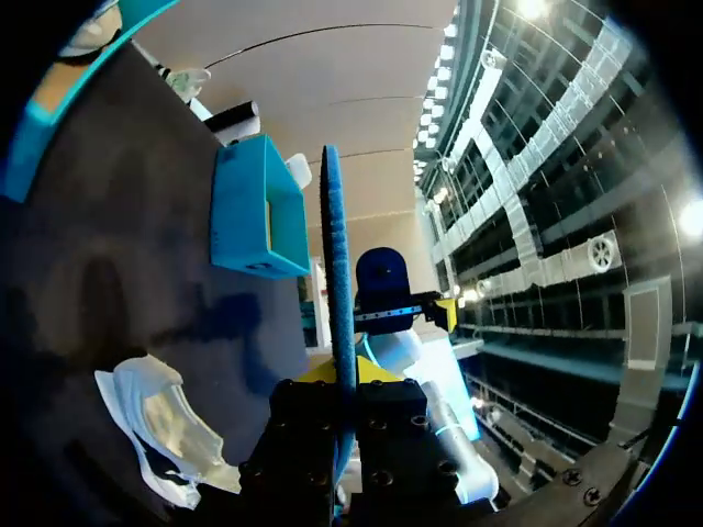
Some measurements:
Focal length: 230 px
[request] Which sits in front relative to the camera, point (x=471, y=256) or point (x=471, y=225)? Tell me briefly.
[reply] Point (x=471, y=225) is nearer the lens.
[request] Which has the larger depth value, point (x=240, y=130) or point (x=401, y=120)? Tell me briefly.
[reply] The farther one is point (x=401, y=120).
[request] distance camera point (x=212, y=107)
Use cm. Tell me briefly.
[reply] I'd say 122 cm.
[request] Determine the distance from point (x=401, y=120) to point (x=471, y=256). Use cm. Tell me briefly.
[reply] 532 cm or so.
[request] I need the actual distance from point (x=488, y=251) to point (x=471, y=225), not the on-screen one. Use cm. Tell me briefly.
[reply] approx 85 cm
[request] Quick one: point (x=488, y=251) or point (x=457, y=259), which is farther out from the camera? Tell me briefly.
[reply] Point (x=457, y=259) is further.
[request] Point (x=240, y=130) and point (x=212, y=107): distance? Use cm. Tell me briefly.
[reply] Around 42 cm.
